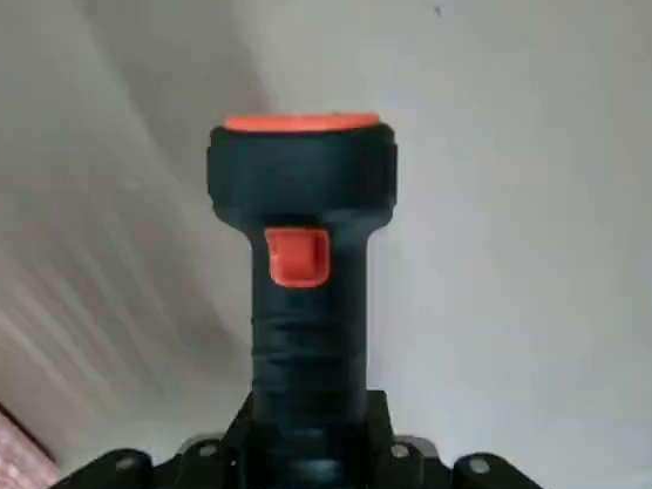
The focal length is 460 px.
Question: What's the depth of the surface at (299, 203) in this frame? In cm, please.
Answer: Roughly 10.8 cm.

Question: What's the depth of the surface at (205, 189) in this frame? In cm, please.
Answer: Roughly 31.4 cm.

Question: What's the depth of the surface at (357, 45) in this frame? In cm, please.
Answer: Roughly 27.0 cm.

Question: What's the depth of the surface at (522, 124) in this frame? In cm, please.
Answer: Roughly 30.3 cm.

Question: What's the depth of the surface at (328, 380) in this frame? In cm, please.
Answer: Roughly 11.9 cm.

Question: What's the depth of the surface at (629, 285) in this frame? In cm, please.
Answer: Roughly 38.8 cm.

